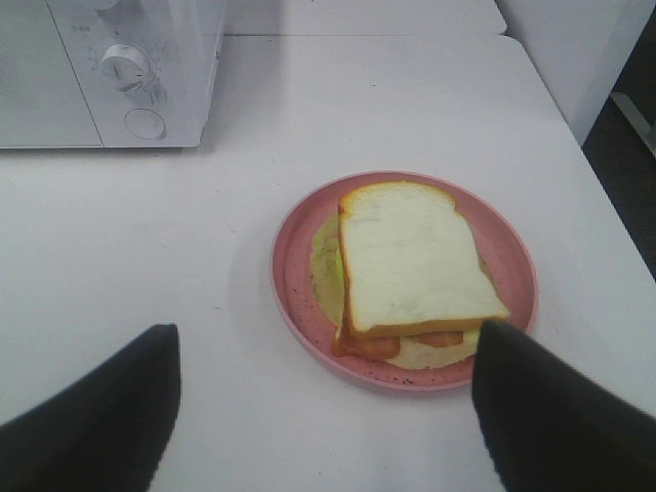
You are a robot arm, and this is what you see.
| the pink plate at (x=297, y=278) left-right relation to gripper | left |
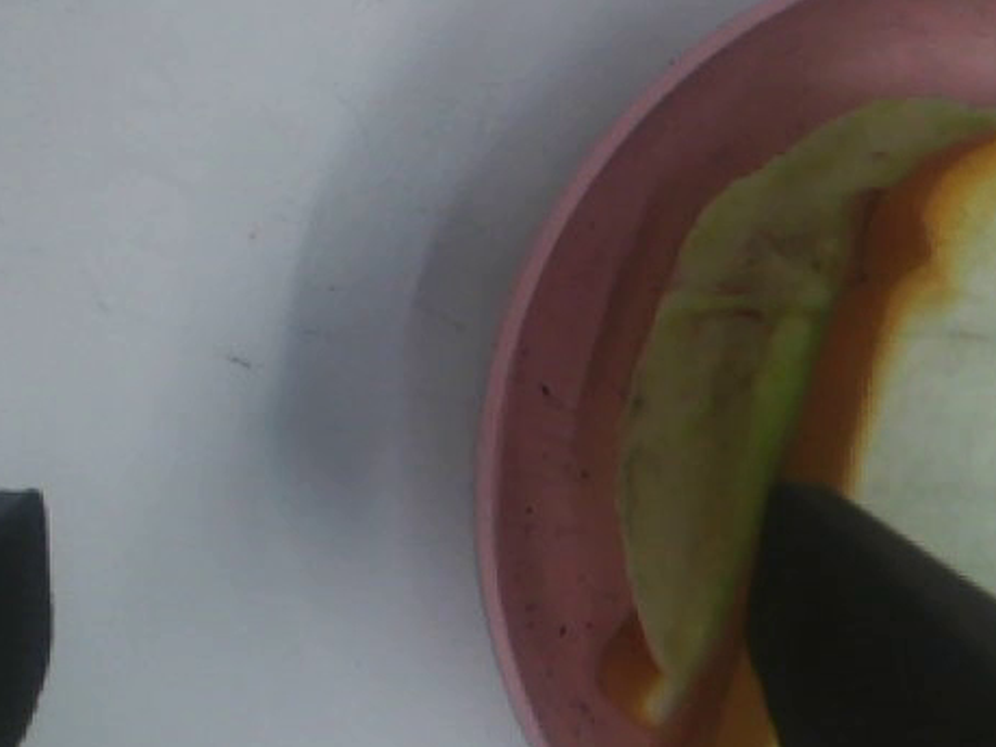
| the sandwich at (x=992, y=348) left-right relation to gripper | right |
